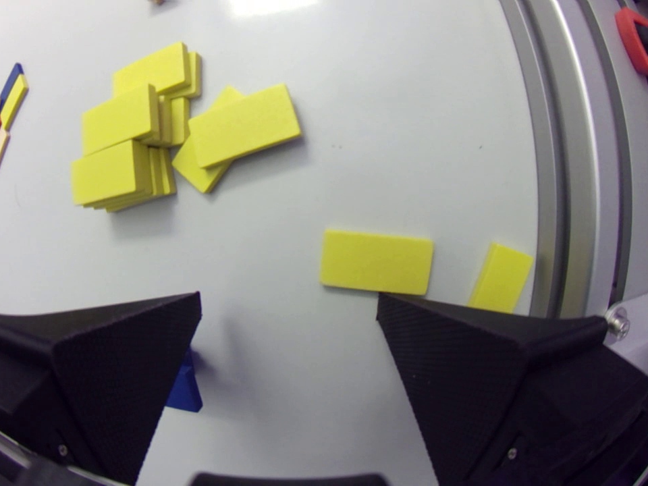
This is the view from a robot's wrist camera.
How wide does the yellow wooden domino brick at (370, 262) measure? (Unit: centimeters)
2.1
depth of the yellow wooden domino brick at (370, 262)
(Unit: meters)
0.110
